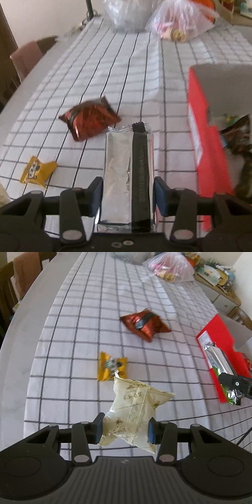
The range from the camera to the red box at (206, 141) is 21 cm.
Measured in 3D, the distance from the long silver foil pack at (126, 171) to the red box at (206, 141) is 13 cm.
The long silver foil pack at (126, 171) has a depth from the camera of 12 cm.
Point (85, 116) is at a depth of 31 cm.
